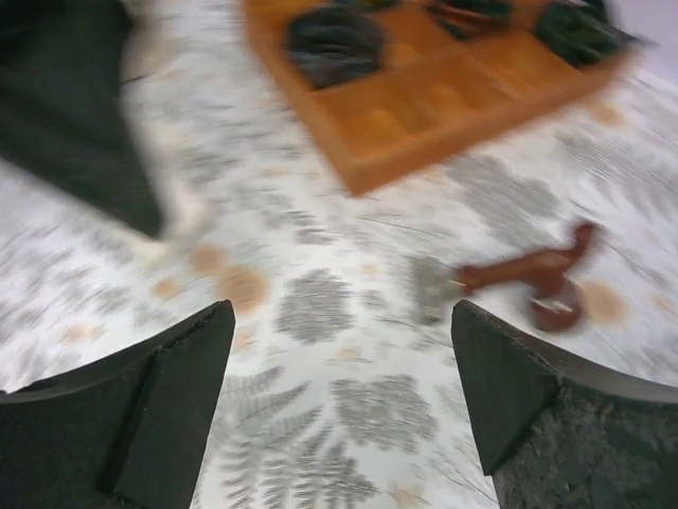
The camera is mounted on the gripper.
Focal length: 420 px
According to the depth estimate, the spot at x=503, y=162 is forty centimetres from the camera.
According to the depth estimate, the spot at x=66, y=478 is six centimetres from the camera.
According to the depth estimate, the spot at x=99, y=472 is seven centimetres from the camera.
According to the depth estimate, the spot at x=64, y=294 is thirty-one centimetres from the camera.
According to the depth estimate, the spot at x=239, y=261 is thirty-three centimetres from the camera.
